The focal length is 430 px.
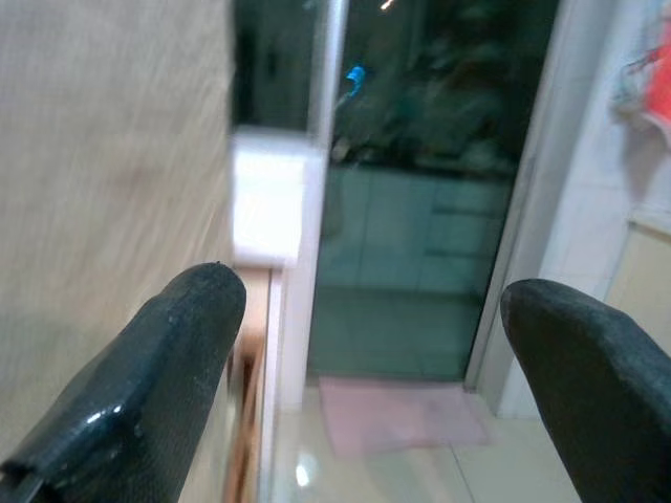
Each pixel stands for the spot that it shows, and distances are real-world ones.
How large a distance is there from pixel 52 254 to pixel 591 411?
143 millimetres

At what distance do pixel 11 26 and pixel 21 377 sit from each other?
0.305 feet

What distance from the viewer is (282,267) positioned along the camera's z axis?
65.2 centimetres

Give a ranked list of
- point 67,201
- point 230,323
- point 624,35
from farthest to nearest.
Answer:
point 624,35 → point 67,201 → point 230,323

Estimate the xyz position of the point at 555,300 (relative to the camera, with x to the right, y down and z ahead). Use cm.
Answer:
(4.3, 0.9, 8.4)

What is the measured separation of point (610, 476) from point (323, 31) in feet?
3.477

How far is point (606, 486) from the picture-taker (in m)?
0.067

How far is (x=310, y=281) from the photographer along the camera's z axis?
111.8cm

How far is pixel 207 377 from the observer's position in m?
0.080

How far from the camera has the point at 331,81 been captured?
100.5 cm

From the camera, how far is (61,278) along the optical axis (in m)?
0.131

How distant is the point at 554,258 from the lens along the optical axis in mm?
1154

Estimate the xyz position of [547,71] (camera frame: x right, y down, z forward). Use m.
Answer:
(0.541, -0.478, 1.089)

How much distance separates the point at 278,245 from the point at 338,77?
2.157ft

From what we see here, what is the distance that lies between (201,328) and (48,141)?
0.089m

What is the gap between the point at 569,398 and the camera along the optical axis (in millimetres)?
77

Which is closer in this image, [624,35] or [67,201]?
[67,201]

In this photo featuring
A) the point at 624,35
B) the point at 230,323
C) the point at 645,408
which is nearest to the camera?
the point at 645,408

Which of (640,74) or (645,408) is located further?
(640,74)

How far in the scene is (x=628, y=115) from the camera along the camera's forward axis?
1.001 m

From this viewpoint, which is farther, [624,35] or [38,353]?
[624,35]

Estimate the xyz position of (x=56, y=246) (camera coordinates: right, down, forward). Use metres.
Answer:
(-0.086, -0.003, 0.128)

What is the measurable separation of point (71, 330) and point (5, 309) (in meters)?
0.029
